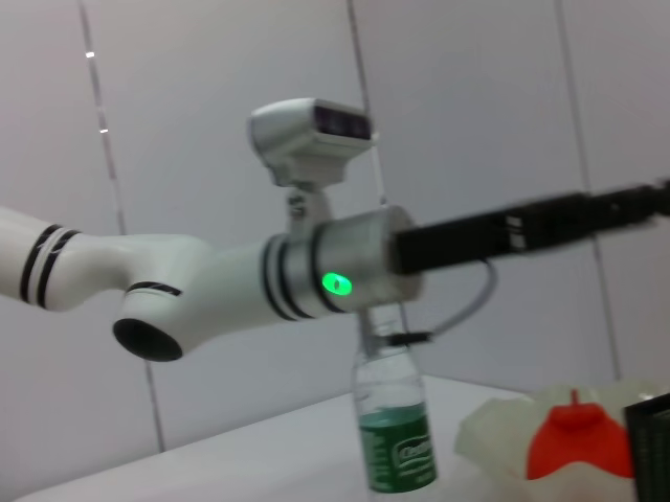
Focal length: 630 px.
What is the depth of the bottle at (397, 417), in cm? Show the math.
True size ≈ 5.7 cm
Edge pixels: (358, 424), (426, 413)
Size in the image = sqrt((426 - 358)^2 + (424 - 413)^2) = 69 px
Distance from the camera = focal length * true size / size in the image = 630 * 5.7 / 69 = 52.0 cm
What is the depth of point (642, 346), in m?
0.641
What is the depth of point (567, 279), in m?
0.712
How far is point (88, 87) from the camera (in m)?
0.847
